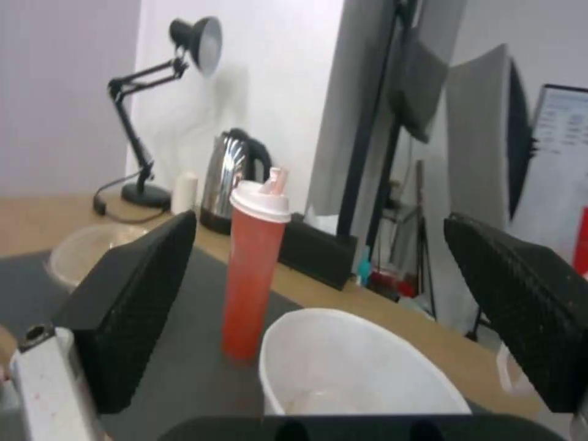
**Question:** I need the actual distance from the point at (424, 343) to the point at (416, 165), not the on-screen one.
**Answer:** Approx. 236.9 cm.

**Question:** I need the actual distance from the point at (65, 168) to the point at (324, 76), not the on-screen one.
**Answer:** Approx. 103.8 cm.

**Question:** I need the actual distance from the point at (419, 184) to the point at (415, 224), not the on-screen one.
**Answer:** Approx. 44.7 cm.

**Question:** At what distance from the camera does the point at (424, 343) appear?
**Answer:** Approx. 65.9 cm.

